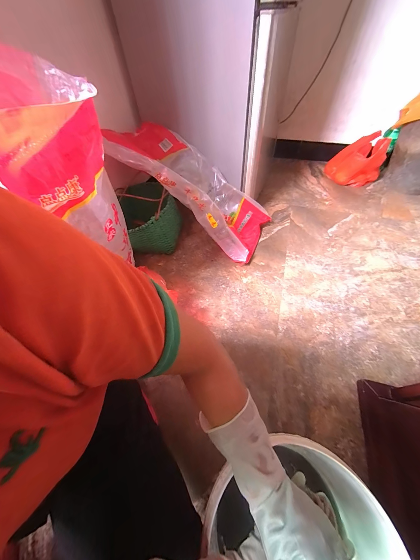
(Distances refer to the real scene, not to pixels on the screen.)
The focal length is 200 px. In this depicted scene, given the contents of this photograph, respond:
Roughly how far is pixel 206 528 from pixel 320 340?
1.852 ft

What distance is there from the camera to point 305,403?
58.3 cm

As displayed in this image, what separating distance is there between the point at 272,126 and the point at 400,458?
5.196 feet

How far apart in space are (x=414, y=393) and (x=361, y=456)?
204 mm

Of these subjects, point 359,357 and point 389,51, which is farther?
point 389,51

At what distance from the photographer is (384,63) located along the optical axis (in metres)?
1.030

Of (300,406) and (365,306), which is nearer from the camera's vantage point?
(300,406)

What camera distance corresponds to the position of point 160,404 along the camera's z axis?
0.604 metres

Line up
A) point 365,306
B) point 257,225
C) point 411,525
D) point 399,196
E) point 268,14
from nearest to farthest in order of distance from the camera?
point 411,525, point 268,14, point 365,306, point 257,225, point 399,196

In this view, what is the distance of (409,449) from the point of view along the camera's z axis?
49.8cm

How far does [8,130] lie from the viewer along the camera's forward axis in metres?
0.270

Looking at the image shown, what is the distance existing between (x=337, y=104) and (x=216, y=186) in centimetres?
95.2

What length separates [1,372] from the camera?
87mm

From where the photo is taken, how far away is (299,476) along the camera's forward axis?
0.315 m

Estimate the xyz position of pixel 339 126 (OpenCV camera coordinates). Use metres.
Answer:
(0.809, -0.959, 1.260)

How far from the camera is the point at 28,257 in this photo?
0.093m

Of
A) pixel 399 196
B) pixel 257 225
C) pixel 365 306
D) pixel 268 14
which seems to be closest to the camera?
pixel 268 14

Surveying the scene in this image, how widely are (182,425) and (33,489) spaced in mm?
460

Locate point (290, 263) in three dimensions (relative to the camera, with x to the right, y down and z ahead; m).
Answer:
(0.353, -0.074, 0.885)

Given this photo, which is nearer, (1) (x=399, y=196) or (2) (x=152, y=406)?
(2) (x=152, y=406)

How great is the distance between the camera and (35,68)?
41.9 centimetres

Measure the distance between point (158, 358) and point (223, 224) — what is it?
2.258 ft

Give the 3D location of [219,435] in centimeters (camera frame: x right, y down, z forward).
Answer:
(1.2, 19.2, 25.0)
